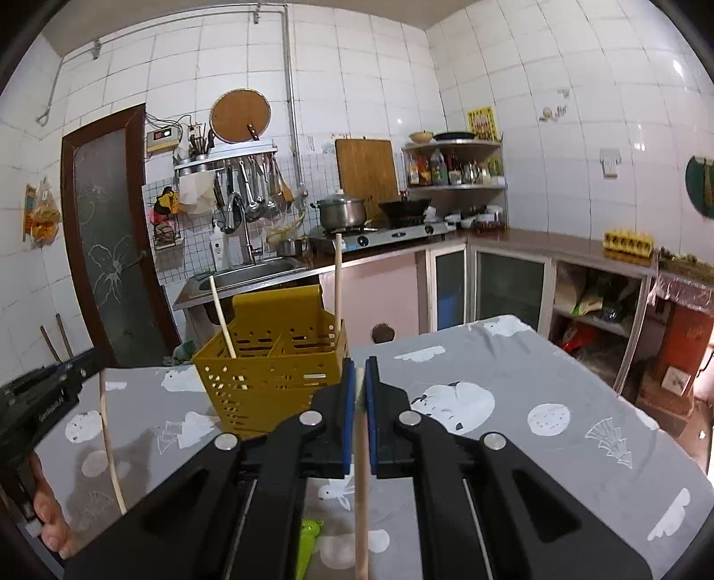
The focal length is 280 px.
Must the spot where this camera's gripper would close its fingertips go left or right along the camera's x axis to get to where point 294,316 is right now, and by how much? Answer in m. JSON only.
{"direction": "left", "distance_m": 0.071}

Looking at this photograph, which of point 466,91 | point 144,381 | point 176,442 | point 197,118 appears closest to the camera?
point 176,442

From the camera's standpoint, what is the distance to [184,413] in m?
0.318

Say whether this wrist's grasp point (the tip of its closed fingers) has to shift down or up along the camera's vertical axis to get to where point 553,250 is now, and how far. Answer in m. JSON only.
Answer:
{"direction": "up", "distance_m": 0.235}

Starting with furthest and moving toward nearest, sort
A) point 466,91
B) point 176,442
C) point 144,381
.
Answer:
1. point 466,91
2. point 144,381
3. point 176,442

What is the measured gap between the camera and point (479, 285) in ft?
4.985

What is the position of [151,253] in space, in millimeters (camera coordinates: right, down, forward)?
(-1164, -223, 1225)

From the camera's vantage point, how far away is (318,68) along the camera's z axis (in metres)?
1.381

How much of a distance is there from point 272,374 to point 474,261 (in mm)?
1479

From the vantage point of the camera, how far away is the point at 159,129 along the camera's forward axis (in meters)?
1.028

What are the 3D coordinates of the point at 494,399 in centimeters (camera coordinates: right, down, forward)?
(17.0, 13.3, 29.4)

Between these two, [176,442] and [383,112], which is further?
[383,112]

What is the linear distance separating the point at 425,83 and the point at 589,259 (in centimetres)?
191.2

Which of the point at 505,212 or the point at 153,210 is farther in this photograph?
the point at 505,212

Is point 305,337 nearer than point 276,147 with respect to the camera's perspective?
Yes

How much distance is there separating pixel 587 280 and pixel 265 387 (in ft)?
5.282

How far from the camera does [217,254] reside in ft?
4.453

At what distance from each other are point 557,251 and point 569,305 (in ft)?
0.936

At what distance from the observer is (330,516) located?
0.183 meters

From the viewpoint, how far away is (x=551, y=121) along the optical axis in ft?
3.835

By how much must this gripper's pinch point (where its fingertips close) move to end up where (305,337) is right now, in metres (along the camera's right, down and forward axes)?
(-0.061, 0.014, 0.175)

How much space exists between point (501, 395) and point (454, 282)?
4.278ft

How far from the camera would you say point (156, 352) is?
1353 mm

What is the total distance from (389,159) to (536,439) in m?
1.897

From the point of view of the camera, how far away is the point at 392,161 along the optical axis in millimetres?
1778

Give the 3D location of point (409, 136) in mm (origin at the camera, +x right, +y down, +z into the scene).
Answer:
(373, -1136, 1741)

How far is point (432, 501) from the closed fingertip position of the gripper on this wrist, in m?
0.090
